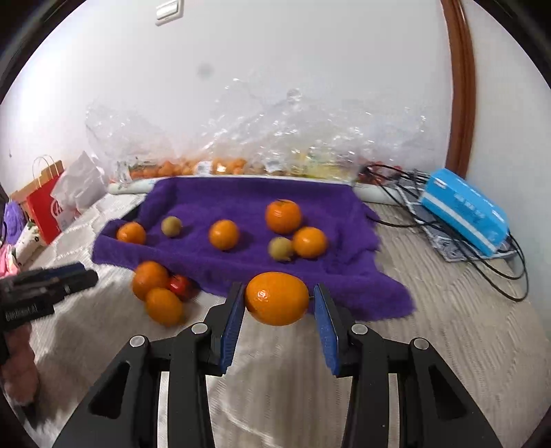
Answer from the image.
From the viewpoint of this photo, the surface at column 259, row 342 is 153 mm away.
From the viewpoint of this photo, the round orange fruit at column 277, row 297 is 107 mm away.
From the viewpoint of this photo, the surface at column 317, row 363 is 136 mm away.
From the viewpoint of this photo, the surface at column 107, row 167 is 390 mm away.
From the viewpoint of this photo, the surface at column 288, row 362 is 138 mm away.
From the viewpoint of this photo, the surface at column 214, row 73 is 390 mm away.
